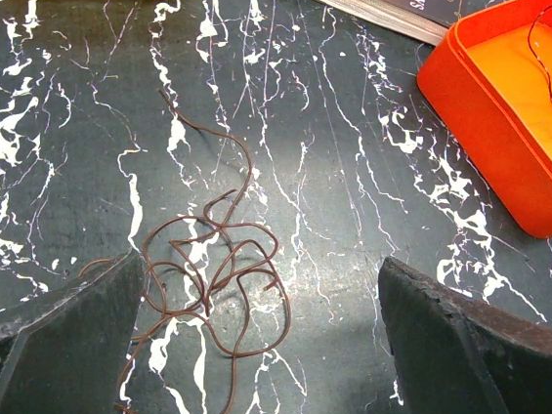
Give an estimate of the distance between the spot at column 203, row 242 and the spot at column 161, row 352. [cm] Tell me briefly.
Just about 7.8 centimetres.
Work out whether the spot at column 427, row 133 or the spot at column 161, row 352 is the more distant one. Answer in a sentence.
The spot at column 427, row 133 is farther.
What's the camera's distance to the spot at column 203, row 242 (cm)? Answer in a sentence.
That's 29.9 centimetres.
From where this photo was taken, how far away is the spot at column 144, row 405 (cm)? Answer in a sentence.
The spot at column 144, row 405 sits about 25.5 centimetres away.
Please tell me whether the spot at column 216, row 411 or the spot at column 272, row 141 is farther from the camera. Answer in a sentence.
The spot at column 272, row 141 is deeper.
